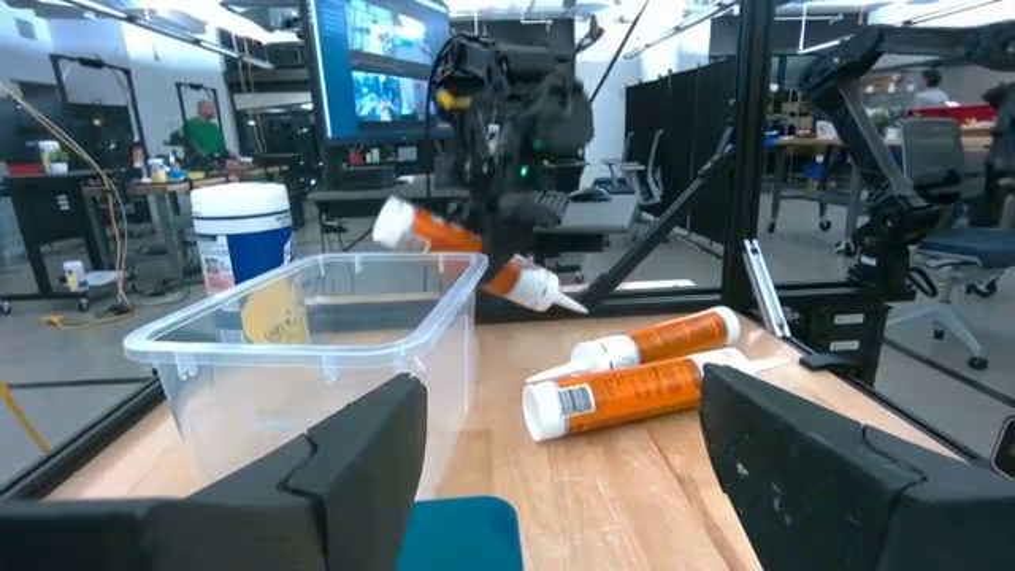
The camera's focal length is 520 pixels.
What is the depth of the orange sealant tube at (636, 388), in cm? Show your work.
True size ≈ 4.5 cm
Edges: (633, 368), (642, 418)
Size in the image = √((642 - 633)² + (418 - 368)²) = 51 px
Distance = focal length · true size / size in the image = 520 · 4.5 / 51 = 45.9 cm
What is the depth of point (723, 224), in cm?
75.0
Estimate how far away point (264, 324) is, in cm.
43.0
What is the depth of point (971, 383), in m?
2.183
